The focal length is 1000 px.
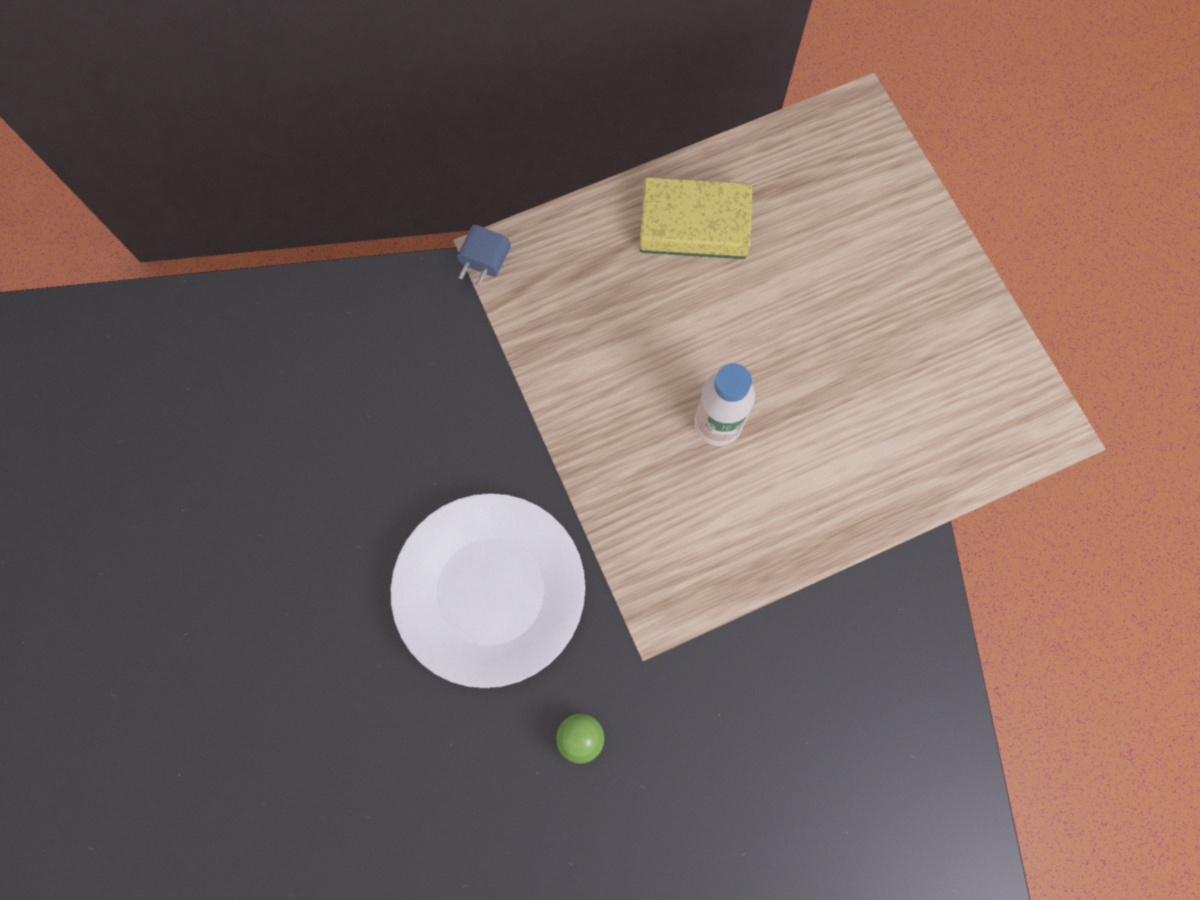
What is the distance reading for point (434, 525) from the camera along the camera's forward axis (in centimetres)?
89.4

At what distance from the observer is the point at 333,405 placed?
0.946m

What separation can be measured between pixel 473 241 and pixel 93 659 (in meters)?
0.509

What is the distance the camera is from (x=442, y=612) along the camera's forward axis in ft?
2.909

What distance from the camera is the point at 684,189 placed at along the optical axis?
97.3 centimetres

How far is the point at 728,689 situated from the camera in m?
0.871

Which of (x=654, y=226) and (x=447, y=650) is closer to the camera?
(x=447, y=650)

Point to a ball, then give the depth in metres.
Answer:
(580, 738), 0.821 metres

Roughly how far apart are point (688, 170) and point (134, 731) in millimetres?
733

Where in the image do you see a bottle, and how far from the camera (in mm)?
(725, 404), 841 mm

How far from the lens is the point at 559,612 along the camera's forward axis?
2.879ft

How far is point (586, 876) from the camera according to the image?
0.829m

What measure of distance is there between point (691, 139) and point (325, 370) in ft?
2.495

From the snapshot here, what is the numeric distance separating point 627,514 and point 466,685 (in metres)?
0.207

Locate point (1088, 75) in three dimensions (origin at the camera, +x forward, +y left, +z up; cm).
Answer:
(174.6, -85.0, 65.2)

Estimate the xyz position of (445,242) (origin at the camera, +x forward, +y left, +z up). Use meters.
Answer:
(1.661, 0.256, 0.343)

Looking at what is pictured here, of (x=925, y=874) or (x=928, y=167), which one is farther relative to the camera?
(x=928, y=167)

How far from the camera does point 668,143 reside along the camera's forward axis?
1.484 metres
